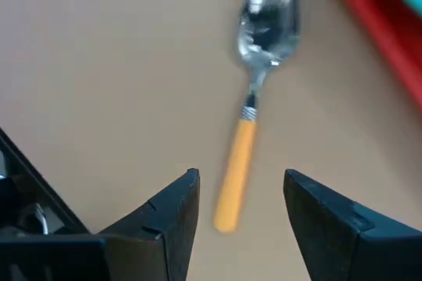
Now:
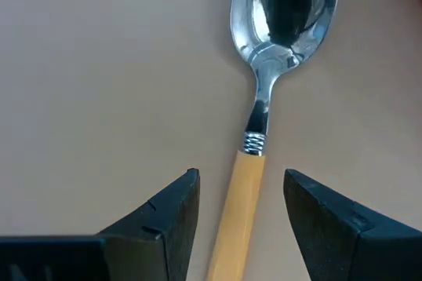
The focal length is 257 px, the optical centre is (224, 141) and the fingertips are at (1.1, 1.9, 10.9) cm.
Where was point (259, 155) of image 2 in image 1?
[253, 121]
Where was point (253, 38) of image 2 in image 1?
[249, 42]
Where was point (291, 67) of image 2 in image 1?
[273, 67]
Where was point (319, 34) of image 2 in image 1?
[292, 40]
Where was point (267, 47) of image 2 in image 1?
[258, 50]
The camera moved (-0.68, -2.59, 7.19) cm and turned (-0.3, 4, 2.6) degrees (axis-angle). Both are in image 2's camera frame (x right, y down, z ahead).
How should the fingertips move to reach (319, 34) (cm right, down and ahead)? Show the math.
Match in image 1: (292, 40)
Lens distortion: small
Corrected for the turn = (292, 40) rotated by (0.3, -4, -2.6) degrees = (269, 37)
Shift in x = 269 - 319 = -50 px
Pixels from centre = 269 - 224 = 45 px
Depth = (focal length × move right - pixels from centre × move ahead) / shift = (257 × (-0.68) - 45 × 7.19) / (-50) = (-174.76 - 323.55) / (-50) = -498.31 / (-50) = 10.0 cm
Right of the camera = (x - centre x) × depth / focal length = (319 - 224) × 10.0 / 257 = 3.7 cm
Down from the camera = (y - centre y) × depth / focal length = (34 - 141) × 10.0 / 257 = -4.2 cm
From the fingertips = (right, down, depth) - fingertips = (3.7, -4.2, 10.0) - (1.1, 1.9, 10.9) = (2.6, -6.1, -0.9) cm
Between the fingers? no
